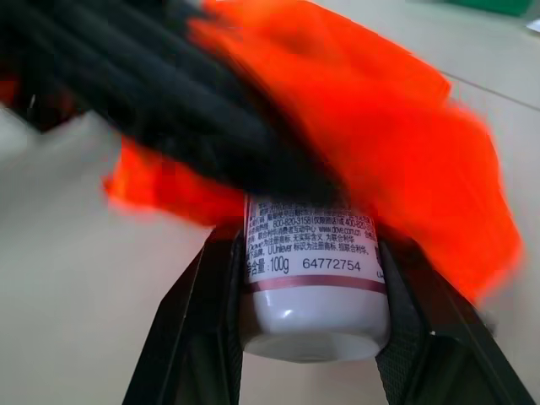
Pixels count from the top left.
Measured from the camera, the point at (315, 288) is 2.5 inches away.
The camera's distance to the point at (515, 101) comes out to 8.1 inches.
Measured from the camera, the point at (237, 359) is 2.6 inches away.
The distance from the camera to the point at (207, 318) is 2.3 inches.
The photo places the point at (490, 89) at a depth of 8.5 inches.
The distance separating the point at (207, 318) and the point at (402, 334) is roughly 1.5 inches.
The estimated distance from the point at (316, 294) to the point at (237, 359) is 0.8 inches.
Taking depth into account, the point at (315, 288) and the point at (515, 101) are 8.7 inches apart.
